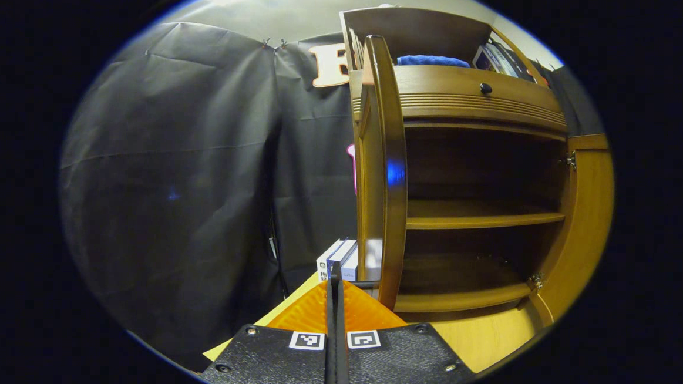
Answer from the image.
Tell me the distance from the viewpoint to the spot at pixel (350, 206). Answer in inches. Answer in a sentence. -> The spot at pixel (350, 206) sits 29.6 in from the camera.
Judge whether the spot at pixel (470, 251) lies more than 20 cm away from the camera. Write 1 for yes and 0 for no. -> 1
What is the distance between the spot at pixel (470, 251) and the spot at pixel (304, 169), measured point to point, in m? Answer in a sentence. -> The straight-line distance between the spot at pixel (470, 251) and the spot at pixel (304, 169) is 0.779 m.
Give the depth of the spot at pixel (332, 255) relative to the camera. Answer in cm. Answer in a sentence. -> The distance from the camera to the spot at pixel (332, 255) is 43.6 cm.
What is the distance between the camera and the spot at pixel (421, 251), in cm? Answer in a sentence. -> From the viewpoint of this photo, the spot at pixel (421, 251) is 65.7 cm away.
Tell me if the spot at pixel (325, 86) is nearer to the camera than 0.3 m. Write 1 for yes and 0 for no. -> 0
